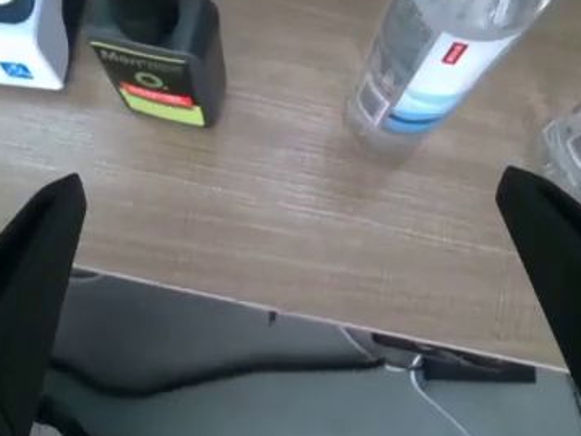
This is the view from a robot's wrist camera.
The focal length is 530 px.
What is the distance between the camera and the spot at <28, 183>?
Around 13.1 inches
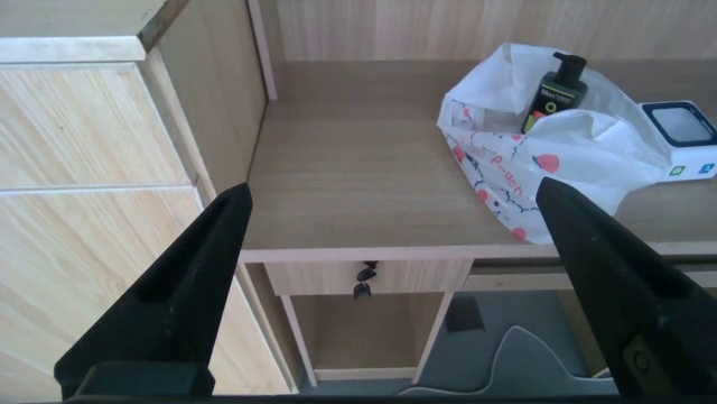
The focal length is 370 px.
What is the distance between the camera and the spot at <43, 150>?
Around 13.4 inches
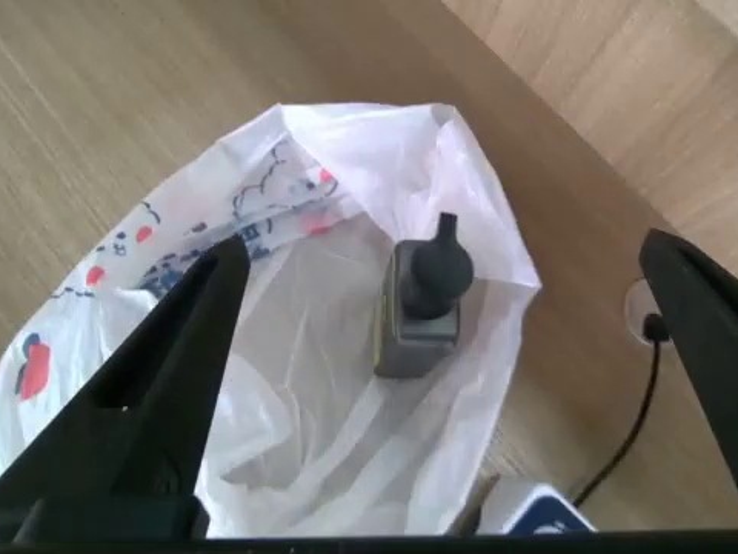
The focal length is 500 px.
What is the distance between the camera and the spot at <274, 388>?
Around 13.3 inches
